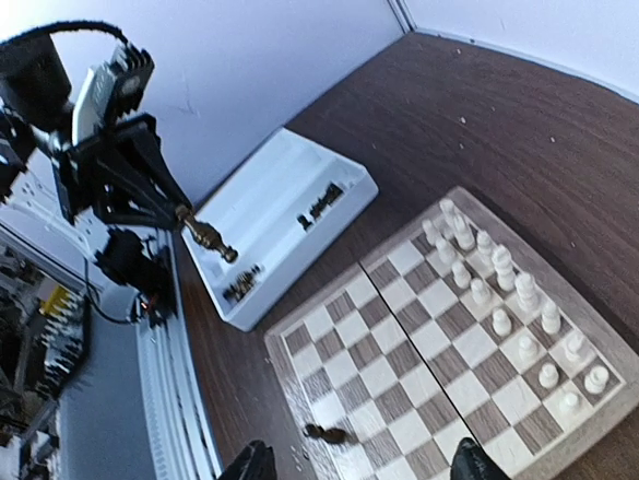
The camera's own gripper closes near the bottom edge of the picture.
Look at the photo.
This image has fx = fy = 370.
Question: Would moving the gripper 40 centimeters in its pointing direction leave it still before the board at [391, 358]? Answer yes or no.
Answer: No.

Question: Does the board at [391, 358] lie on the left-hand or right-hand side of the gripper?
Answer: I'd say right.

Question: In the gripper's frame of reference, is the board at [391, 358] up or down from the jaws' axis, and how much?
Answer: Go 13.0 centimeters down.

